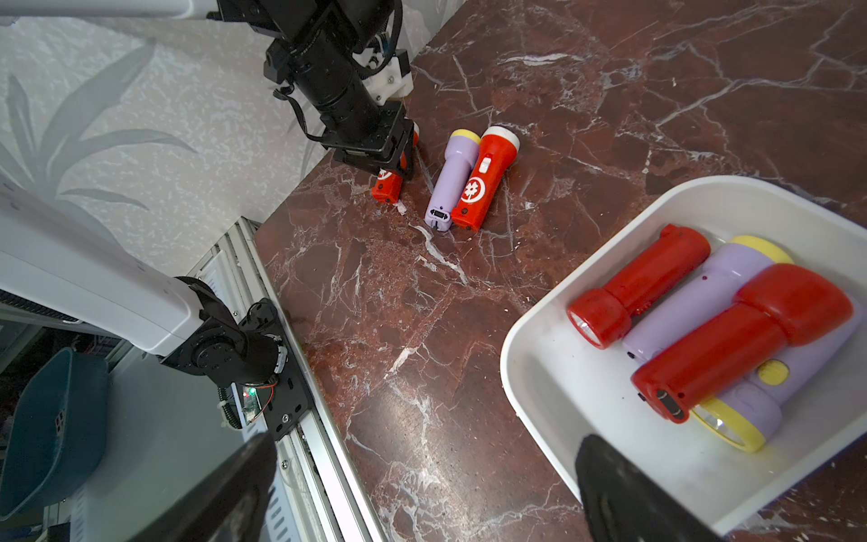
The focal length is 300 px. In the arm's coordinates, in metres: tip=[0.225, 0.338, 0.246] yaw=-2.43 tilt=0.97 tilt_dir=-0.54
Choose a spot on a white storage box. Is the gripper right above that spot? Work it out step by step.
White storage box: pixel (511, 343)
Where the gripper would land: (527, 433)
Offset right in the picture ≈ 0.004 m
Offset up in the picture ≈ 0.066 m
Picture right, in the arm's axes = (cos(yaw), sin(yaw)) = (cos(-2.43), sin(-2.43)) = (-0.757, -0.653)
Picture up, in the arm's axes = (-sin(yaw), cos(yaw)) = (0.653, -0.757)
Move = offset right × picture right + offset up × picture up = 0.004 × (-0.757, -0.653) + 0.066 × (0.653, -0.757) = (0.040, -0.053) m
Goal = tip + move = (0.225, 0.338) + (0.040, -0.053) = (0.265, 0.285) m
Distance to move = √(0.040² + (-0.053)²) = 0.066 m
Lined up (within 0.02 m)? 0.066 ≥ 0.02, so no
